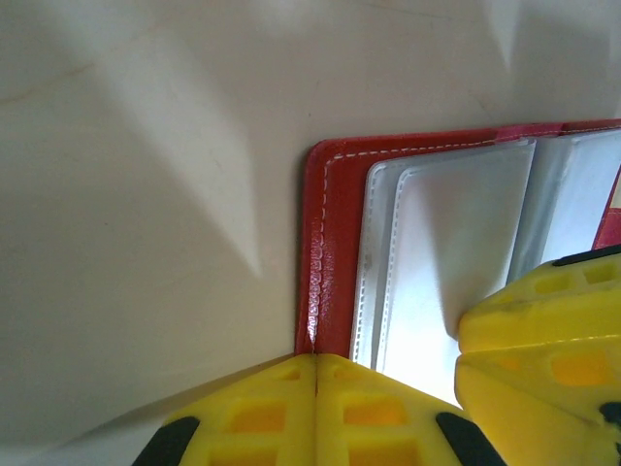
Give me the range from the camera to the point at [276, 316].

3.3in

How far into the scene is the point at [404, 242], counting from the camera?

3.5in

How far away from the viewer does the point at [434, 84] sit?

3.5in

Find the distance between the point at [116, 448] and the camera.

2.8in

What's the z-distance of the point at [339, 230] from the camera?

3.1in

